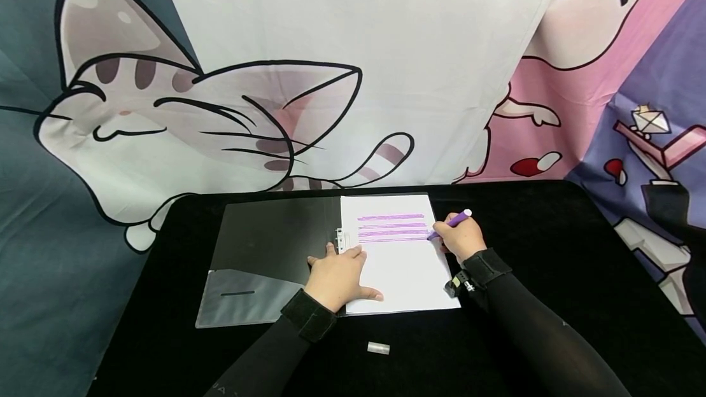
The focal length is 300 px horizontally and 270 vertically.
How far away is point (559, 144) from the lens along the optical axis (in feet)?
2.244

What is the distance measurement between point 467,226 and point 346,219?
0.256 meters

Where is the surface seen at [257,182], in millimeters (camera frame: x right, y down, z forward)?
(-225, -42, 722)

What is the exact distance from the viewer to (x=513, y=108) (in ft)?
1.896

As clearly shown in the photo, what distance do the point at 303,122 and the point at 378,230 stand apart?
296mm

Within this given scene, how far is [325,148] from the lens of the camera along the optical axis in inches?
25.03

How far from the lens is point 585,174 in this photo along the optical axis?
72.9cm

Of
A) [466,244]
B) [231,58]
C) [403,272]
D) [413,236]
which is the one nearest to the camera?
[231,58]

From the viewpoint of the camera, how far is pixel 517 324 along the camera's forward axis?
1.422 feet

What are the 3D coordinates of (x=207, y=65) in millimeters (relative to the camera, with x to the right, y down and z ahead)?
(-221, -223, 465)

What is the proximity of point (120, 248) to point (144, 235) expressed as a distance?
0.309ft

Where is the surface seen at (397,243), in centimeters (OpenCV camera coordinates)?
(9.5, 10.7, 64.1)

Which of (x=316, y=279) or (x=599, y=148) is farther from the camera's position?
(x=599, y=148)

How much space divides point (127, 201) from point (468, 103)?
2.141ft

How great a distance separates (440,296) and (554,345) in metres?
0.192

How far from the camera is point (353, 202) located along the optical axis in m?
0.716

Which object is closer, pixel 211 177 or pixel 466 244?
pixel 466 244

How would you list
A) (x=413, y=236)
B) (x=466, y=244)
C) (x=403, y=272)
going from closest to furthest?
(x=466, y=244)
(x=403, y=272)
(x=413, y=236)

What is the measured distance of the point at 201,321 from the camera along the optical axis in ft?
1.750

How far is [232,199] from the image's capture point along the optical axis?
0.739m

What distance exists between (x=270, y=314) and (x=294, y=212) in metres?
0.251

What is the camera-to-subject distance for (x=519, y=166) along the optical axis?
722mm

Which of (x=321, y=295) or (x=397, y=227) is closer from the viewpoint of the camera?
(x=321, y=295)
